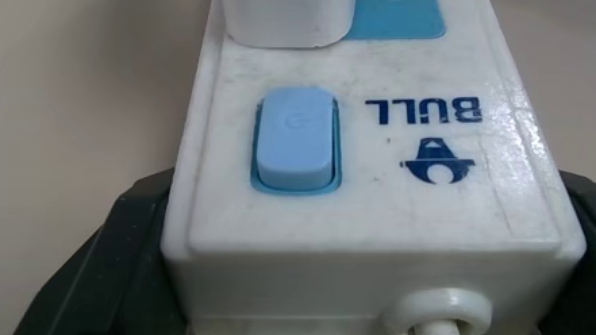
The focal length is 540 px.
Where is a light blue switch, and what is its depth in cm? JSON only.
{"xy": [296, 139], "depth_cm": 7.6}
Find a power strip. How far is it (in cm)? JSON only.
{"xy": [408, 153], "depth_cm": 7.9}
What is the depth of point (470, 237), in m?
0.069
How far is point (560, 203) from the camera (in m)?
0.072
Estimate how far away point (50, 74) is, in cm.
13.9
